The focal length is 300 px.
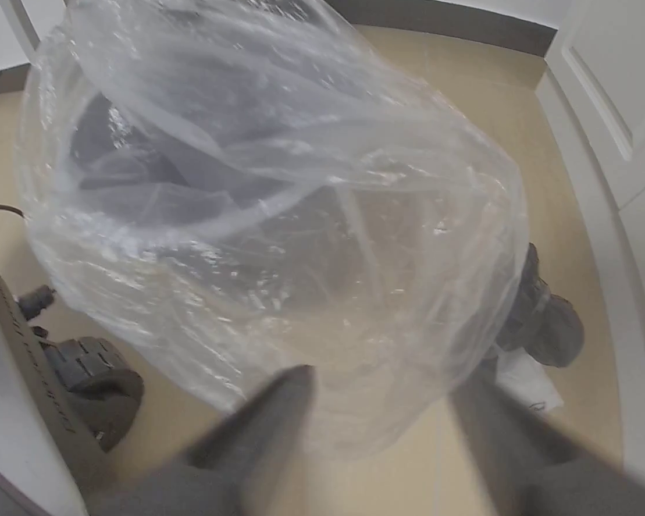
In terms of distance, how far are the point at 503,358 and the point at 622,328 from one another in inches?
8.98

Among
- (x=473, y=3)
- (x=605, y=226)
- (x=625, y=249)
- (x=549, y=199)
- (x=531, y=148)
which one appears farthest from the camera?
(x=473, y=3)

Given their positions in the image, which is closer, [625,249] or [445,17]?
[625,249]

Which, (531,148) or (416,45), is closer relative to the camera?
(531,148)

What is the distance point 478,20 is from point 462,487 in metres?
0.931

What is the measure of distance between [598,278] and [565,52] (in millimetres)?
423

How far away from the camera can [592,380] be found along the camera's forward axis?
0.286m

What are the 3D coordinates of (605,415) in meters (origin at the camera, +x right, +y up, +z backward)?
(0.349, -0.223, -0.265)

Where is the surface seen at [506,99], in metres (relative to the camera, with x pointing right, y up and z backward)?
(0.382, 0.330, -0.501)

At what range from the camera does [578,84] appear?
340 millimetres

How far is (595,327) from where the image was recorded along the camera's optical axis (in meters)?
0.309

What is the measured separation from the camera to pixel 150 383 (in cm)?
32.8

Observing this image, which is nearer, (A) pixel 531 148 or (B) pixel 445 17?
(A) pixel 531 148

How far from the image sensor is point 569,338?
6.70 inches

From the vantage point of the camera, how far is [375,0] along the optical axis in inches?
22.62

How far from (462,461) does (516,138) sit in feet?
1.716

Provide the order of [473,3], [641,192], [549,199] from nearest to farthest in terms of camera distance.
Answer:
[641,192], [549,199], [473,3]

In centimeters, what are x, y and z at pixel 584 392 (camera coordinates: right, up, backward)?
(31.9, -18.6, -28.2)

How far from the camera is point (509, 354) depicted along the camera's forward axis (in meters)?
0.239

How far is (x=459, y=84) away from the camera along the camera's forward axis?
1.721 feet

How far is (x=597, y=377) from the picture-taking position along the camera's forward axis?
0.286 m

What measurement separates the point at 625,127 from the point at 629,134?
0.045 feet

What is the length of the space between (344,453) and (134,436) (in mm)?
239
